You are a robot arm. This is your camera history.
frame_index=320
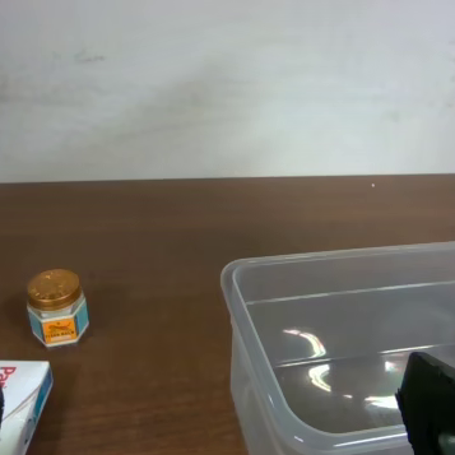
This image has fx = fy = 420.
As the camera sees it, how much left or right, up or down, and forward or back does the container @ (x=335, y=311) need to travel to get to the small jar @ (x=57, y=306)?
Left: 202 mm, then up: 2 mm, then forward: 9 mm
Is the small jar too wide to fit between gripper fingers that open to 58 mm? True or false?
False
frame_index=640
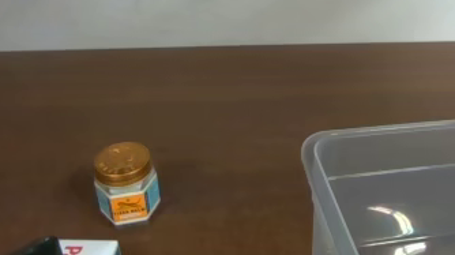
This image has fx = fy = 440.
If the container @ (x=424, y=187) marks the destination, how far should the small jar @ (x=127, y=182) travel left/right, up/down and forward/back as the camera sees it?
Right: 202 mm, then down: 2 mm, then back: 9 mm
